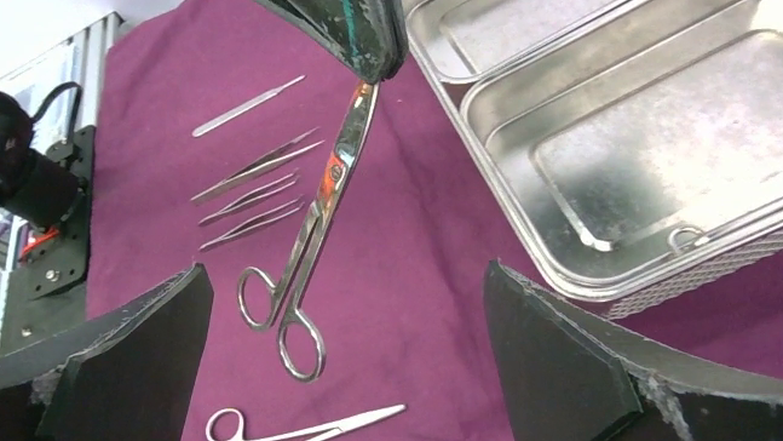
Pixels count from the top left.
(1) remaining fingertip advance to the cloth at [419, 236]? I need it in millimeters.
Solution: 139 mm
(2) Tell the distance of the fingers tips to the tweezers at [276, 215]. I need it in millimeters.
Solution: 282 mm
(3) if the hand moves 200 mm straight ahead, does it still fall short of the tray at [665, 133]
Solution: no
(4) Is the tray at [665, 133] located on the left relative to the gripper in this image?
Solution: no
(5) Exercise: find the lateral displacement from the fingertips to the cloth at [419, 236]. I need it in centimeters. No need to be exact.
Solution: right 5 cm
